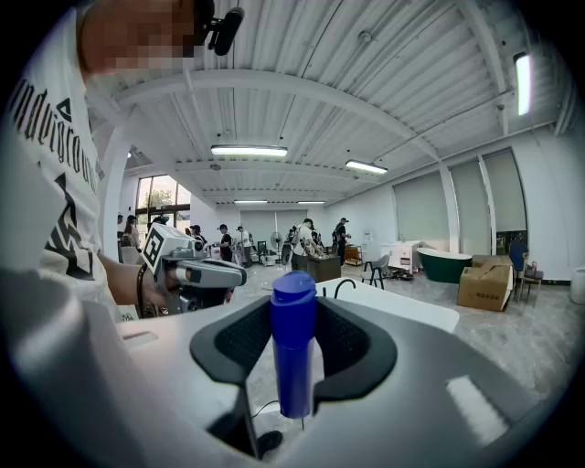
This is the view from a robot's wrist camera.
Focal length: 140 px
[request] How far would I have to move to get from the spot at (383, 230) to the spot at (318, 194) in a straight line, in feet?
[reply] about 9.1 feet
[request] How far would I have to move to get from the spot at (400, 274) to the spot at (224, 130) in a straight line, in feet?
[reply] about 15.3 feet
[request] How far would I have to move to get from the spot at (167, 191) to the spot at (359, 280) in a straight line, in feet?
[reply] about 30.6 feet
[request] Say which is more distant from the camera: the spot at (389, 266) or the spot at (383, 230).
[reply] the spot at (383, 230)
